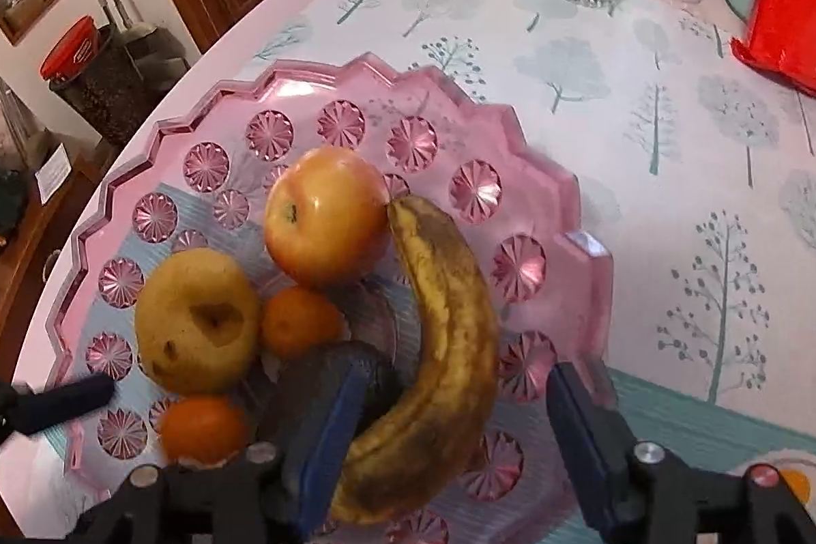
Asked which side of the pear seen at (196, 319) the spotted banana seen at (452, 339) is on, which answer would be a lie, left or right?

Left.

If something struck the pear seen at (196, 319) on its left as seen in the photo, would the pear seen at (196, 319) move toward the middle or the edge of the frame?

The middle.

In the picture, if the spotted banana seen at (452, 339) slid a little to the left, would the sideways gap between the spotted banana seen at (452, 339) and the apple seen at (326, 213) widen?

No.

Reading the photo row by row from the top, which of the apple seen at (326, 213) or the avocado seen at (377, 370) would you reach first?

The apple.

